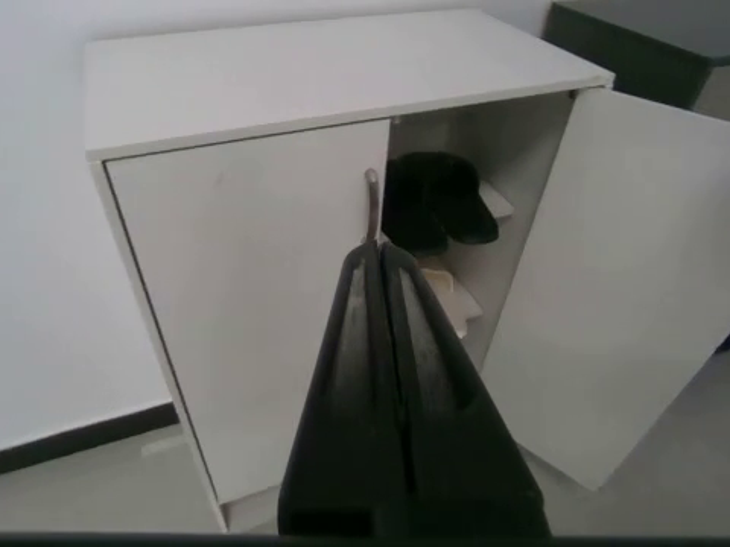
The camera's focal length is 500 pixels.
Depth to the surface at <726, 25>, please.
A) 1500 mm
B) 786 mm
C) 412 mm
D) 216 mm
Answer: B)
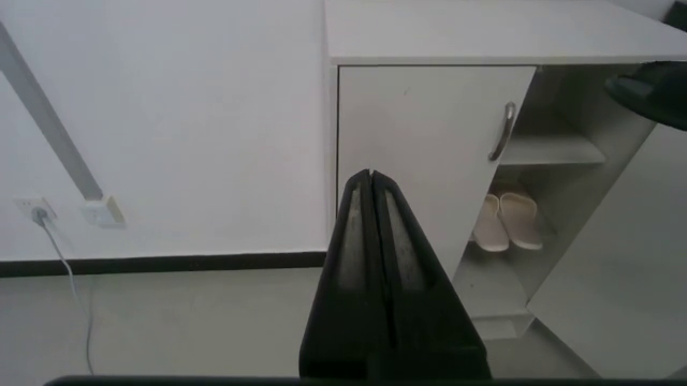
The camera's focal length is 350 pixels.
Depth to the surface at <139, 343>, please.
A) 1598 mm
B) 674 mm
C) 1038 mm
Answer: C)
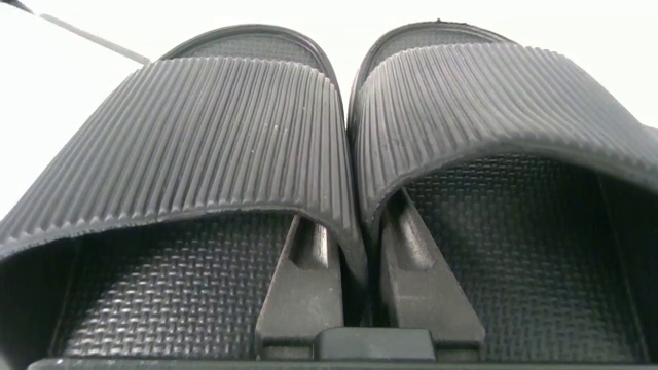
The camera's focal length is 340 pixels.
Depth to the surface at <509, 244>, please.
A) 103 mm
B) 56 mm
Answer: A)
